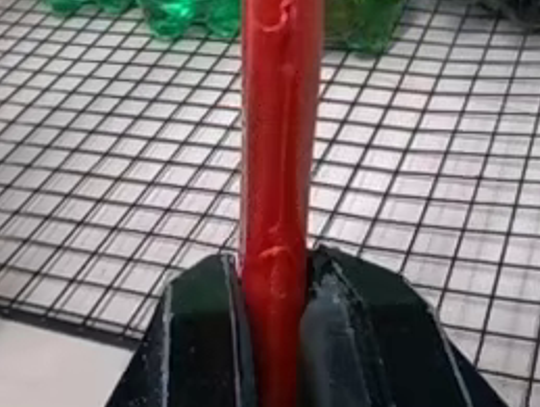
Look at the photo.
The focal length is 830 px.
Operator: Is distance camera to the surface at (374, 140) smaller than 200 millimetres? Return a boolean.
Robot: False
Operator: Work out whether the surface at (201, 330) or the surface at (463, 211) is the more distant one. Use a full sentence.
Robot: Depth comparison of the surface at (201, 330) and the surface at (463, 211): the farther is the surface at (463, 211).
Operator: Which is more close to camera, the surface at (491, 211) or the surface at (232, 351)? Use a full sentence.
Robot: Of the surface at (491, 211) and the surface at (232, 351), the lower depth value goes to the surface at (232, 351).
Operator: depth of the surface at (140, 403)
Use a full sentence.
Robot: The surface at (140, 403) has a depth from the camera of 69 millimetres.
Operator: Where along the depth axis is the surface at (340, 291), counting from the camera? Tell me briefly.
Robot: The depth of the surface at (340, 291) is 84 millimetres.
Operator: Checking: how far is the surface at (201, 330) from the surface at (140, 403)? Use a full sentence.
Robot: The segment joining the surface at (201, 330) and the surface at (140, 403) has a length of 10 millimetres.
